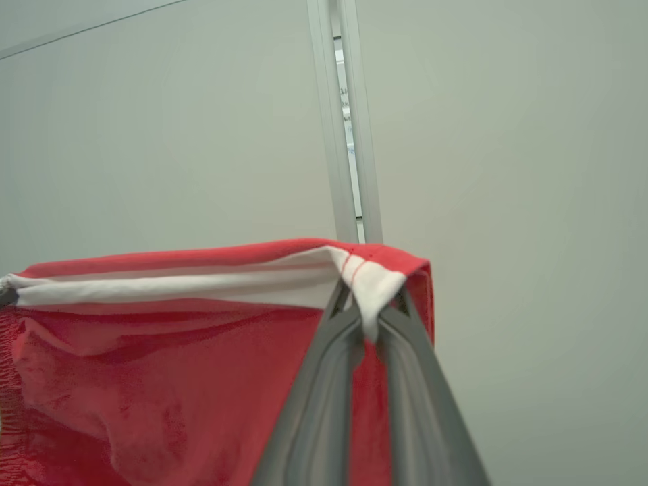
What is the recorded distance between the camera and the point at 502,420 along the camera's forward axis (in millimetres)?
570

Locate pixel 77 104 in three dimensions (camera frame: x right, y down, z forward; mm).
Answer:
(-465, -264, 665)

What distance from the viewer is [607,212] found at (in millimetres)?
492

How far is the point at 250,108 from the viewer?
0.60 m

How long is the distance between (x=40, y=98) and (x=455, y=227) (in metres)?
0.83

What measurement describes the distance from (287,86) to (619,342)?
2.357 ft

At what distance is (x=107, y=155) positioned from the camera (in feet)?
2.20

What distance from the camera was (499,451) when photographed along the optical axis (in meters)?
0.58

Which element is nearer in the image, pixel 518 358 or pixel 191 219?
pixel 518 358

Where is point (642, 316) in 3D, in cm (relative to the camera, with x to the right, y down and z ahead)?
(53.2, 12.5, 49.2)

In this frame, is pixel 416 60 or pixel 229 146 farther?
pixel 229 146

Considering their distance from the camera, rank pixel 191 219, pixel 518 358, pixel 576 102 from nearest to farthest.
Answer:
pixel 576 102 < pixel 518 358 < pixel 191 219

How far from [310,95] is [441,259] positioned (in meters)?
0.36

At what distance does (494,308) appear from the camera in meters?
0.56

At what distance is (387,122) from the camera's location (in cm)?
56.9

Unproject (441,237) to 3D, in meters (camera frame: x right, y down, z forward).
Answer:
(0.207, -0.010, 0.568)

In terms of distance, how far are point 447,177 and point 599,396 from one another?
0.47 metres

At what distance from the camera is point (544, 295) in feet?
1.74

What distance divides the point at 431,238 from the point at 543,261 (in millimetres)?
191

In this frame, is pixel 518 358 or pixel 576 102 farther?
pixel 518 358

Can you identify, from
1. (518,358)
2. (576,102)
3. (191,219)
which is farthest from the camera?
(191,219)

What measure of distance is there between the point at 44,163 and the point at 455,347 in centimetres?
87.5

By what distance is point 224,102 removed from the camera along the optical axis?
60.8cm
